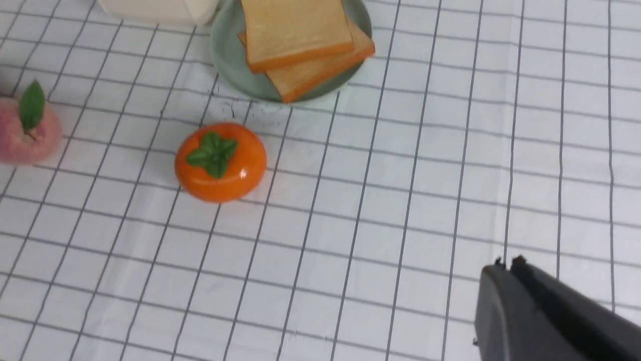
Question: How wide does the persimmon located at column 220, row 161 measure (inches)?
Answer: 3.4in

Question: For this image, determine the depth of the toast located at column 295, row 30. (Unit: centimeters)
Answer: 48.8cm

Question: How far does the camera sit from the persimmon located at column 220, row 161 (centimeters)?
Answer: 42.8cm

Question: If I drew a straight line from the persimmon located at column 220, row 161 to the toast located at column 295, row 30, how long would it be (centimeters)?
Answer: 16.9cm

